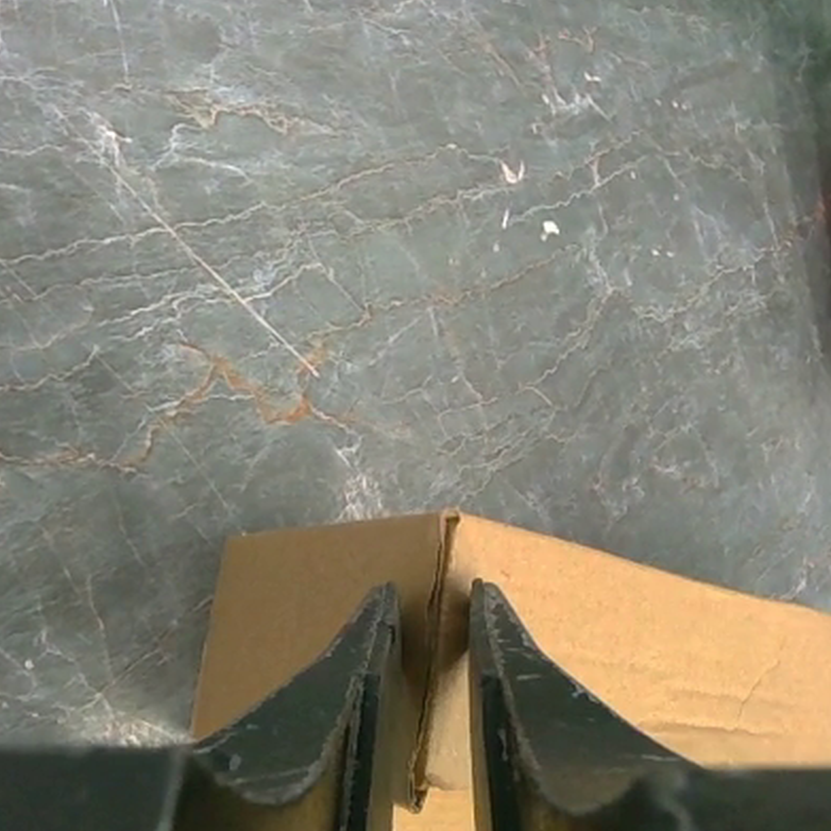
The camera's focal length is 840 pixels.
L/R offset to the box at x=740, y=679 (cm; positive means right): 7
